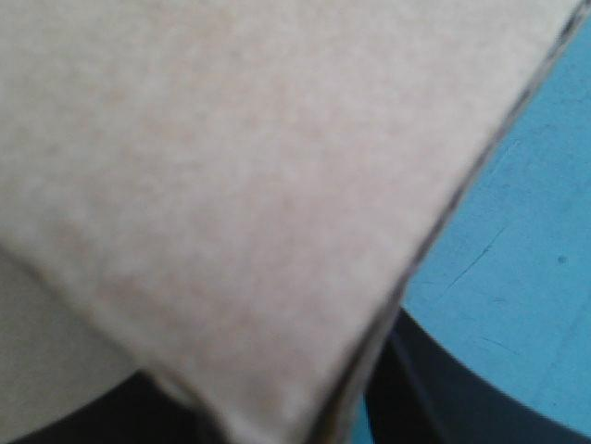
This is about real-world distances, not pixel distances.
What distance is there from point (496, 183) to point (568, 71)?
8.5 cm

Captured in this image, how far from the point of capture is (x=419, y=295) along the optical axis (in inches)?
9.35

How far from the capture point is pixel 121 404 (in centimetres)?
7.1

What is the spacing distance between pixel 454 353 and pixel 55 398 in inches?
7.61

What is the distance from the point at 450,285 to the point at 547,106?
0.121m

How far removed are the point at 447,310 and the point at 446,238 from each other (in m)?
0.037

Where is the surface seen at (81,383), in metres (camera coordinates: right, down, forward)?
(-0.102, 0.077, 0.226)

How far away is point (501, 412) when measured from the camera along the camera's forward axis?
0.228 ft

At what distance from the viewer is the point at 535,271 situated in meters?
0.239

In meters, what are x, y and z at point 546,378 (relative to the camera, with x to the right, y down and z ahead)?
(0.121, 0.075, 0.226)

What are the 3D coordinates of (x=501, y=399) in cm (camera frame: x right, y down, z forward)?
(3.1, 2.7, 7.2)

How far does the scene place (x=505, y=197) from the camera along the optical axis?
249mm

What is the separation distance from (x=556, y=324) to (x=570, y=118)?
0.382ft

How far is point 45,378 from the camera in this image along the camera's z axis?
0.226 metres

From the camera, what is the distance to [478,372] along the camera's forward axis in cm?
22.7

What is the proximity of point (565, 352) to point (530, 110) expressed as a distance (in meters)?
0.131

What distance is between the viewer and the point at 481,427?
2.54 inches

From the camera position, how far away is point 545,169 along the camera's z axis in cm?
25.3

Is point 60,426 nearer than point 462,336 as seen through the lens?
Yes

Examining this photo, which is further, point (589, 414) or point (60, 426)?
point (589, 414)
